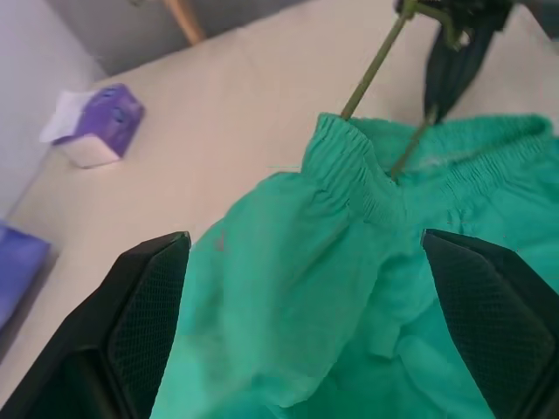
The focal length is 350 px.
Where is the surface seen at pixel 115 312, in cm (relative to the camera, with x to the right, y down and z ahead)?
(-3.0, 1.8, 6.2)

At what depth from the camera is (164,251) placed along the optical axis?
8.4 cm

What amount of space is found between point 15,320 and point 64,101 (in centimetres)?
34.3

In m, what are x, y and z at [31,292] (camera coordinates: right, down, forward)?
(-0.302, 0.099, 0.412)

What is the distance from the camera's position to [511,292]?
6.6 cm

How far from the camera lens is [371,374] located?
20.8 centimetres

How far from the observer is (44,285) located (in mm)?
411

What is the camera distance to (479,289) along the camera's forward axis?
0.075m

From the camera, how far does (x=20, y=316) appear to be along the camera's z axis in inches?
15.51

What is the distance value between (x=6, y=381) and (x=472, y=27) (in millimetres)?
510

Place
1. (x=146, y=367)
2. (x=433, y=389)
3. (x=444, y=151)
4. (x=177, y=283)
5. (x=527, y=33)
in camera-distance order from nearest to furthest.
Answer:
(x=146, y=367) < (x=177, y=283) < (x=433, y=389) < (x=444, y=151) < (x=527, y=33)

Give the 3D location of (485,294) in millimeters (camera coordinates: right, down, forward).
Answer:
(44, 18, 74)

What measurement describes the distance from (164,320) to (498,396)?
7.4 cm

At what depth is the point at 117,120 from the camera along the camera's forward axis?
51.7 cm

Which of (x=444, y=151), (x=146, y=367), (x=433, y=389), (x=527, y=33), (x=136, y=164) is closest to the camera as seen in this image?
(x=146, y=367)

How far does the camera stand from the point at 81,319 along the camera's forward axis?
6.2cm

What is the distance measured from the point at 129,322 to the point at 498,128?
281 mm

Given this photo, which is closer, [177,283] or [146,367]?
[146,367]

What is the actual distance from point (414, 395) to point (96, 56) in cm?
86.1

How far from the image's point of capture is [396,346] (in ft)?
0.693

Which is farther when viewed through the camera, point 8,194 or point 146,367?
point 8,194

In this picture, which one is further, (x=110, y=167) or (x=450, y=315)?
(x=110, y=167)

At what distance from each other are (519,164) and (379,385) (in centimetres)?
17.8
